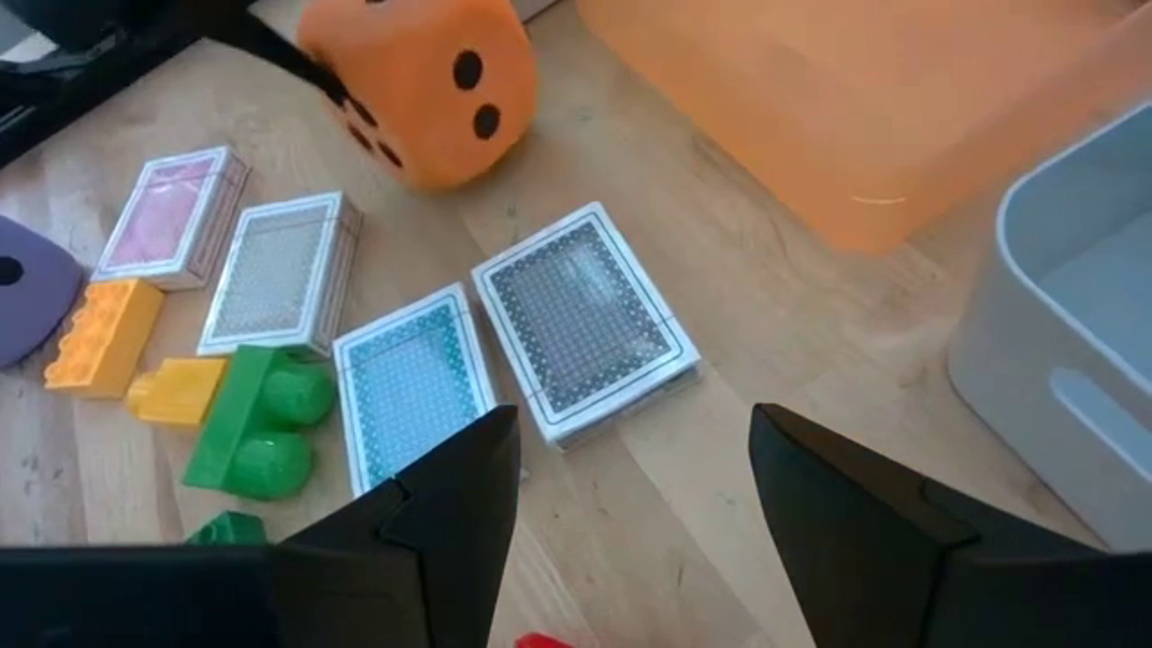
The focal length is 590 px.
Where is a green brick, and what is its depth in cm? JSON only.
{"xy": [249, 461], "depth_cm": 23.9}
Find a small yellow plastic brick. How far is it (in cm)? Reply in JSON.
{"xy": [90, 371], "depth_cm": 29.6}
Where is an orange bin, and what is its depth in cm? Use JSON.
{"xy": [882, 105], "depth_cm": 26.7}
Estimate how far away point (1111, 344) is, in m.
0.195
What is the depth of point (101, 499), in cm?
28.4
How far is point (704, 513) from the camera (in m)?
0.208
